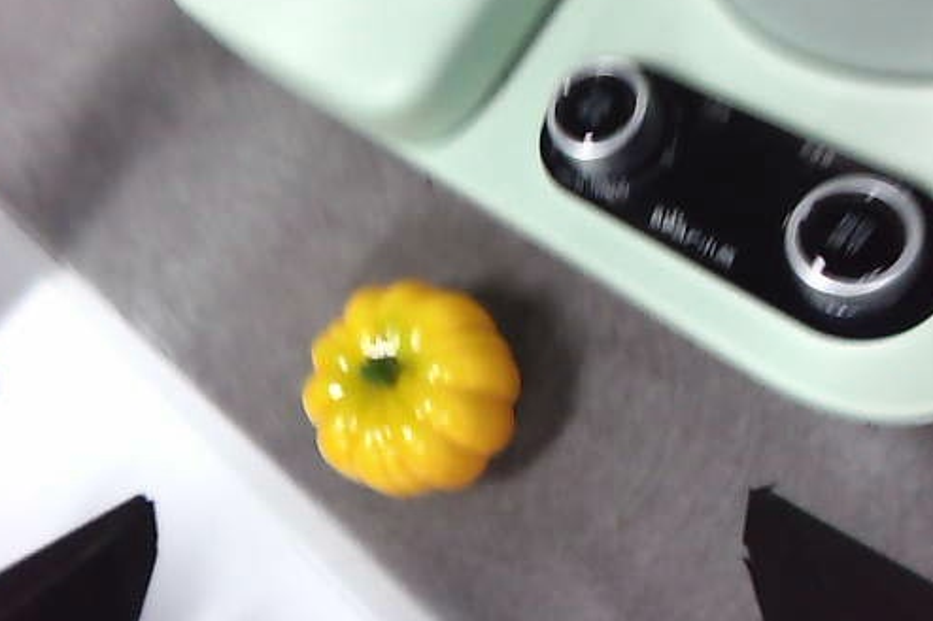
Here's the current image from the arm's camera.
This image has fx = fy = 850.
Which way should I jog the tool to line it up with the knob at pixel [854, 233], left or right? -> right
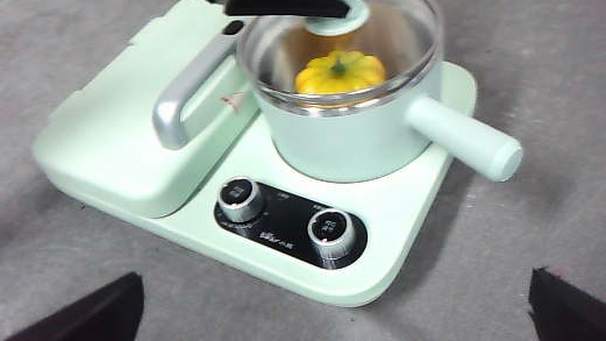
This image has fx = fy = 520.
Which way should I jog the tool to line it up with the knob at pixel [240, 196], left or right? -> left
